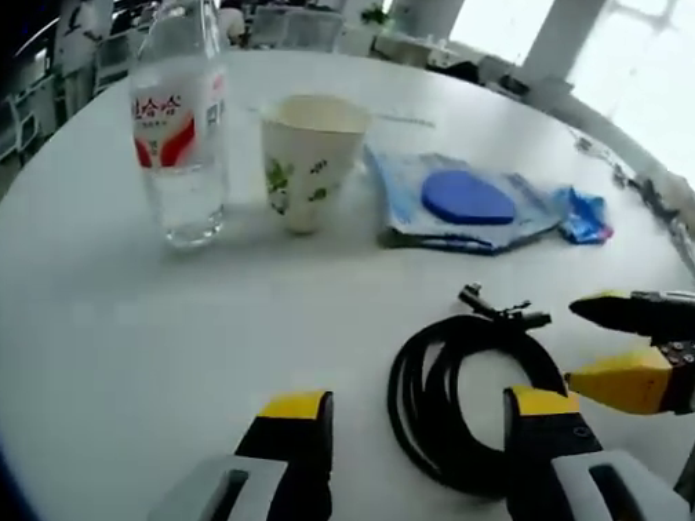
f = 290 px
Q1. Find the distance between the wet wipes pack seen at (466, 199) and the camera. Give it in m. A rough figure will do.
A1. Approx. 0.25 meters.

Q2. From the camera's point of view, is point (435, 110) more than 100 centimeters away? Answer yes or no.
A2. No.

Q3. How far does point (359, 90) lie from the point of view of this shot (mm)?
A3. Approx. 489 millimeters.

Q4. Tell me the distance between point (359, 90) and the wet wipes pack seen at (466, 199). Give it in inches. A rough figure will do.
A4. Approx. 15 inches.

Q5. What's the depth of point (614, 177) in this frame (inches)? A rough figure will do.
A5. Approx. 24 inches.

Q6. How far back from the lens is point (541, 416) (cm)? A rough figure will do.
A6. Approx. 7 centimeters.

